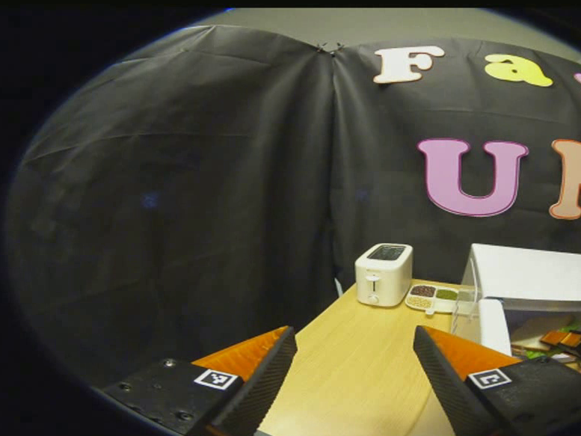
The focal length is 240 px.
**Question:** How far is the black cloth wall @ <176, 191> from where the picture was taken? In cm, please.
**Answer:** Around 50.7 centimetres

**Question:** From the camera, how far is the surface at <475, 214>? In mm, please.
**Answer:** Around 526 millimetres

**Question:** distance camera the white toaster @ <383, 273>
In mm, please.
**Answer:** Around 525 millimetres

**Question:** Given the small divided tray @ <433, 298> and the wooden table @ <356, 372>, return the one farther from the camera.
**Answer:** The small divided tray

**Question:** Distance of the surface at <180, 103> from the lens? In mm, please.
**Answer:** Around 476 millimetres

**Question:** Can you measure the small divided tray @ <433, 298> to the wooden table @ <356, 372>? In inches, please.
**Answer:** Around 14.1 inches

